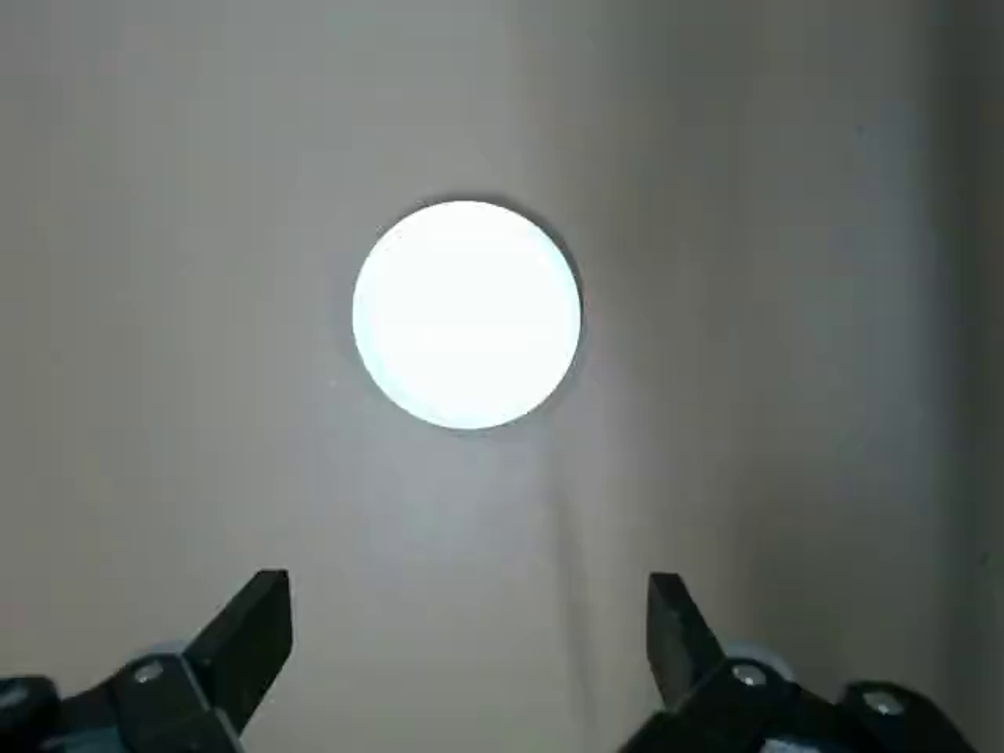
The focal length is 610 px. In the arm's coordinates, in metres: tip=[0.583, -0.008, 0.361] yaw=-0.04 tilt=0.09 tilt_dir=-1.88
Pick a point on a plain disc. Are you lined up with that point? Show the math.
Plain disc: at (466, 314)
Where the gripper would land: (512, 354)
Error right in the picture ~ -0.037 m
Error up in the picture ~ 0.033 m
Picture right, in the arm's axes = (cos(yaw), sin(yaw)) = (cos(-0.04), sin(-0.04)) = (0.999, -0.040)
Picture up, in the arm's axes = (-sin(yaw), cos(yaw)) = (0.040, 0.999)
Move = error right * picture right + error up * picture up = -0.037 * (0.999, -0.040) + 0.033 * (0.040, 0.999) = (-0.036, 0.034) m
New position = tip + move = (0.583, -0.008) + (-0.036, 0.034) = (0.547, 0.026) m
Distance to move = sqrt((-0.036)**2 + 0.034**2) = 0.050 m
Lined up (within 0.02 m)? 0.050 >= 0.02, so no
